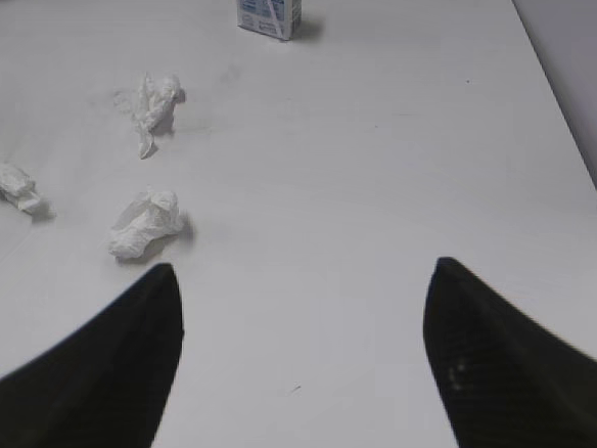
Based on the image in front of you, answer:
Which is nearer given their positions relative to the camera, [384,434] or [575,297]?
[384,434]

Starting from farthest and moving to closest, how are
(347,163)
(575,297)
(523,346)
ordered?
(347,163) → (575,297) → (523,346)

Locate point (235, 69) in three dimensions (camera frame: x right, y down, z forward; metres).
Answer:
(-0.065, -0.159, 0.511)

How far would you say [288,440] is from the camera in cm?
30.6

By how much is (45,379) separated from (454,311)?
7.4cm

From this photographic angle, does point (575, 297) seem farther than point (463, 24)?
No

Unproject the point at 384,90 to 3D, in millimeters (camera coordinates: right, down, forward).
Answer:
(86, -133, 491)

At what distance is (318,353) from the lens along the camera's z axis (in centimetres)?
33.7

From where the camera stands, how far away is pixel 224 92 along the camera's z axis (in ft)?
1.607

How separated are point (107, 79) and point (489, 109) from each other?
1.231ft

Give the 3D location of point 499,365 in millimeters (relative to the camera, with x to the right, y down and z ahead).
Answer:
(33, 23, 84)

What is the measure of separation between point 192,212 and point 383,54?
272mm

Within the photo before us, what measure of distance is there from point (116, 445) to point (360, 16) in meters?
0.562

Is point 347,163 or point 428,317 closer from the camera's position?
point 428,317

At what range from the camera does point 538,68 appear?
1.674 ft

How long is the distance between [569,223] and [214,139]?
307 millimetres

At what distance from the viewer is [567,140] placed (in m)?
0.450

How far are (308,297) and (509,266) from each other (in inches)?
6.01

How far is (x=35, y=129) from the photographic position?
1.510 feet

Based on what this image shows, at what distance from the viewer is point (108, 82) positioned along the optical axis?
19.63 inches

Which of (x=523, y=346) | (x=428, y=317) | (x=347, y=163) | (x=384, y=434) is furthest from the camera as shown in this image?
(x=347, y=163)

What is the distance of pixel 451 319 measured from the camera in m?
0.104

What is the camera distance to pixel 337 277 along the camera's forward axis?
0.370 m
